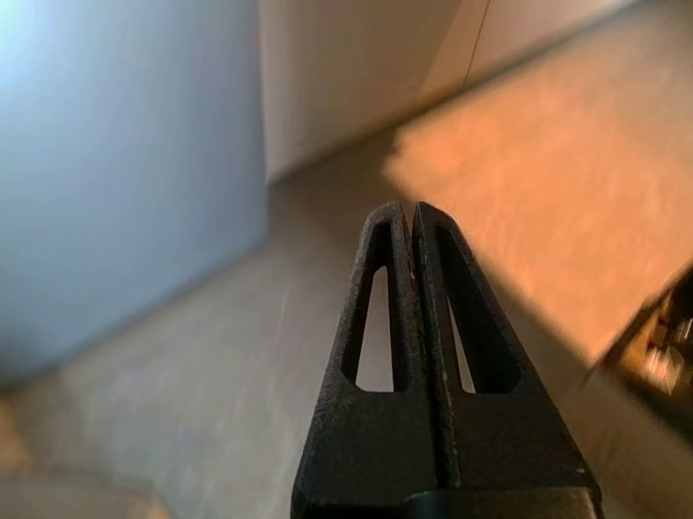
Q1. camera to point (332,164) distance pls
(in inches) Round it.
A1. About 53 in from the camera.

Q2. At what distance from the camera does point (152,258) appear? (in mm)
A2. Close to 977 mm.

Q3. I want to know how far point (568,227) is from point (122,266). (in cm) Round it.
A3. My estimate is 96 cm.

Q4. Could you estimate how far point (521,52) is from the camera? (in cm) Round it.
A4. Looks like 149 cm.

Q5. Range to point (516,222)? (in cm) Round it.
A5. Close to 130 cm.

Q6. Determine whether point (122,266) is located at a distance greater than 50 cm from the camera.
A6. Yes.

